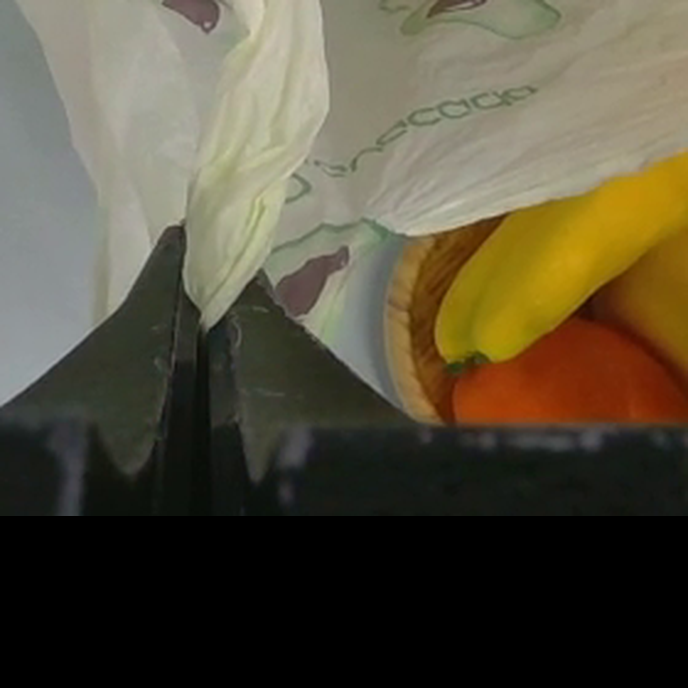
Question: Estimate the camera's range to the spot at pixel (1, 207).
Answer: roughly 14.1 inches

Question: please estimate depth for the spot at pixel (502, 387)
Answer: roughly 13.2 inches

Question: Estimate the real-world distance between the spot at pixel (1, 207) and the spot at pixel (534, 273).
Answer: roughly 7.7 inches

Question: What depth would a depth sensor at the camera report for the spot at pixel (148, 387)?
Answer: roughly 3.5 inches

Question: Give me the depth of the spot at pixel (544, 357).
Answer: roughly 13.0 inches

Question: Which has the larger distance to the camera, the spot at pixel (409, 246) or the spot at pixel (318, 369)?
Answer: the spot at pixel (409, 246)

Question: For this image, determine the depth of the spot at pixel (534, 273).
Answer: roughly 12.7 inches

